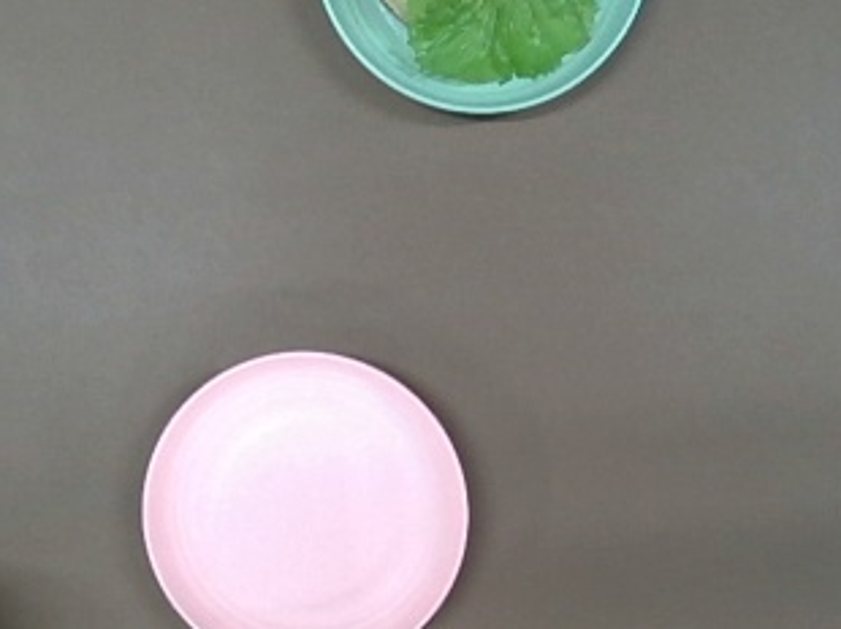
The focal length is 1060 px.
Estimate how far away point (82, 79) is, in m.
0.64
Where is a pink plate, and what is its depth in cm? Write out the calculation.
Position in the image: (307, 489)
Edges: (145, 513), (467, 513)
Apparent span = 467 - 145 = 322 px
Actual span ≈ 20.0 cm
Distance from the camera = focal length · actual span / apparent span = 1060 · 20.0 / 322 = 65.8 cm
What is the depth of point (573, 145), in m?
0.65
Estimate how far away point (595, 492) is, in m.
0.67
